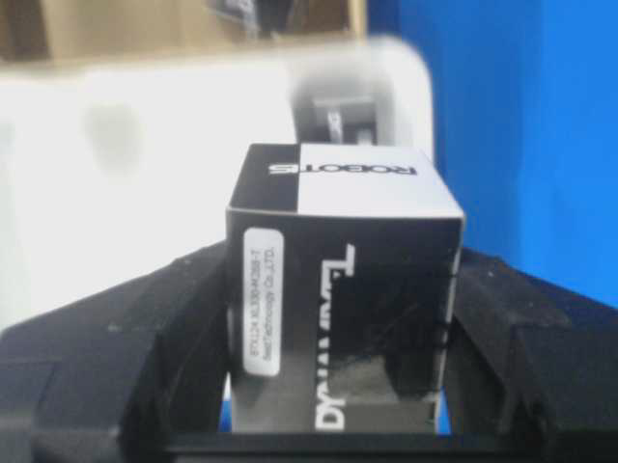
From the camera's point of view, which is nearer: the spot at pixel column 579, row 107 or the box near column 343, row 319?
the box near column 343, row 319

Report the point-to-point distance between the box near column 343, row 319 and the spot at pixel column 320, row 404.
about 19 millimetres

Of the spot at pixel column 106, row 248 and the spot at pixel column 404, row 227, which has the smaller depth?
the spot at pixel column 404, row 227

